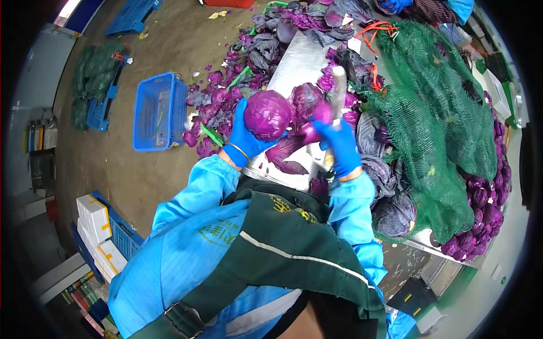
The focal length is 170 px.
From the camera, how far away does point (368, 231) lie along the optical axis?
29.9cm

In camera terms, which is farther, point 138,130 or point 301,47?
point 138,130

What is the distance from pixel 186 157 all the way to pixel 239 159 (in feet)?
3.83

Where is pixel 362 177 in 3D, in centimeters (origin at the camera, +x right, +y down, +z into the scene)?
(17.5, 1.9, 29.4)

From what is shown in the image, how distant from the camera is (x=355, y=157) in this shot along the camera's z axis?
0.30 m

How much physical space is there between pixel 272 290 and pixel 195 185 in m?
0.28

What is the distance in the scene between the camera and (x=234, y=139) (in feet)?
1.18

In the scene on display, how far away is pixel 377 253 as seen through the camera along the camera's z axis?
27.4 centimetres

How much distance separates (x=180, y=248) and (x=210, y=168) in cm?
20.9

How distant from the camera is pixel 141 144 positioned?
3.805 feet

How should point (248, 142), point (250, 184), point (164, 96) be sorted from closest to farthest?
point (248, 142), point (250, 184), point (164, 96)

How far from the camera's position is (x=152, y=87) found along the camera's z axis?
1.12 meters

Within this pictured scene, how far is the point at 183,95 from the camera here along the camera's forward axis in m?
1.19

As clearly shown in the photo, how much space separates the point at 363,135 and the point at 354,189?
256 millimetres

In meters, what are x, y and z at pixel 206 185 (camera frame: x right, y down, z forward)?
(-0.131, 0.038, 0.347)

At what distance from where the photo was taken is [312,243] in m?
0.20

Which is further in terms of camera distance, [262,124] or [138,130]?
[138,130]

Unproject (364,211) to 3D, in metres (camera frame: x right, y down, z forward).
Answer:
(0.184, 0.085, 0.290)

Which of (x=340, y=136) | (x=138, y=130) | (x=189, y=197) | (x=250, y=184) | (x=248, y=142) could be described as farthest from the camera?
(x=138, y=130)

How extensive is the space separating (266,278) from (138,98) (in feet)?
4.92

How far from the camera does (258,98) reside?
0.33 meters

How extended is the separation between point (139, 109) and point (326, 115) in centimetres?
142.1
